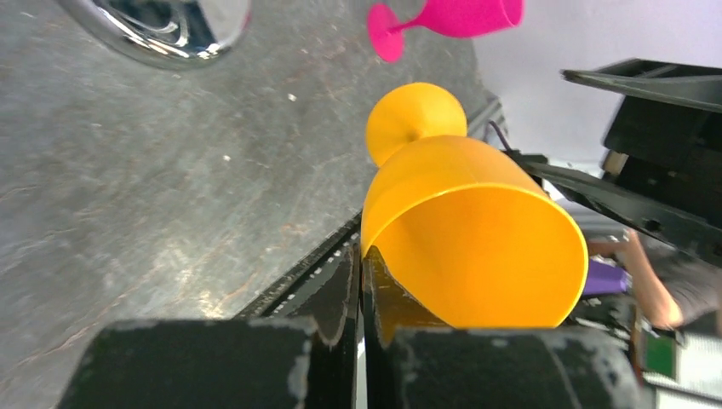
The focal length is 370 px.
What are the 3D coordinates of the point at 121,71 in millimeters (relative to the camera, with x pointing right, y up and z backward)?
(-175, 96, -260)

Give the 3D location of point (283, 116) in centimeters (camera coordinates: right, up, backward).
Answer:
(-8.2, 8.9, -36.5)

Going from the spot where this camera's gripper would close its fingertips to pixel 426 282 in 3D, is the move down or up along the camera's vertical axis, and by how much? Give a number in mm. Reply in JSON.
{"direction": "down", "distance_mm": 19}

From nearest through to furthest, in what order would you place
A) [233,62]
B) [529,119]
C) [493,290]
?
[493,290] < [233,62] < [529,119]

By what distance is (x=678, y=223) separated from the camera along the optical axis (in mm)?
217

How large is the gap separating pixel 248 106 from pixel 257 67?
0.131 ft

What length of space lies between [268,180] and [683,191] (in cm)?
31.9

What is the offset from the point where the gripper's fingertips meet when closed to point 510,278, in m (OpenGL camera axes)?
(0.066, -0.014, -0.015)

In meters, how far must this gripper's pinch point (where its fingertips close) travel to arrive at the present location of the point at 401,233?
0.048

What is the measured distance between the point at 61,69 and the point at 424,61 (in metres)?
0.453

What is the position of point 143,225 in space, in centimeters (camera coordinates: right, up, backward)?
(-16.5, -1.4, -27.0)

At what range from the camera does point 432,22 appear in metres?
0.432

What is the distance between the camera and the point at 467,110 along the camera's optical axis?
2.191 ft

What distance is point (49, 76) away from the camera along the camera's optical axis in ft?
0.757

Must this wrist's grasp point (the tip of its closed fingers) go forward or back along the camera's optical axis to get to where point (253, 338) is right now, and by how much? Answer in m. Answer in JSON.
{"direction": "back", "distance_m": 0.117}

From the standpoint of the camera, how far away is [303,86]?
1.260 ft

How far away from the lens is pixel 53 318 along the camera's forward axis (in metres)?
0.230

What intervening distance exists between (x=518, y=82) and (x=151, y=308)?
72.7 centimetres

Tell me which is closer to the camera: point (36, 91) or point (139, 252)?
point (36, 91)

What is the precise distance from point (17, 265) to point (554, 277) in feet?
0.960

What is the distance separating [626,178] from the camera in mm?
261

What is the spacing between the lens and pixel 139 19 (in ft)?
0.835

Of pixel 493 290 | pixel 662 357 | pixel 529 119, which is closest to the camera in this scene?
pixel 493 290

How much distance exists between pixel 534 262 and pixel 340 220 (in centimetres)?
28.6

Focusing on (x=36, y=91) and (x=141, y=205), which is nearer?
(x=36, y=91)

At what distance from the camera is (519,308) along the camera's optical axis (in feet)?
0.501

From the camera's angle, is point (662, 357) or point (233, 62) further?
point (662, 357)
